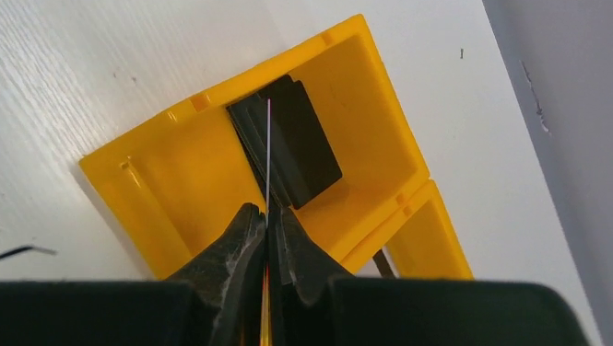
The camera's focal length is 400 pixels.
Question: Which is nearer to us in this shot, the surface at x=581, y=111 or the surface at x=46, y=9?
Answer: surface at x=46, y=9

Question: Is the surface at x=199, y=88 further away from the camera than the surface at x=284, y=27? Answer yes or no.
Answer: no

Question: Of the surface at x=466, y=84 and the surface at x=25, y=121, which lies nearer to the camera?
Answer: surface at x=25, y=121

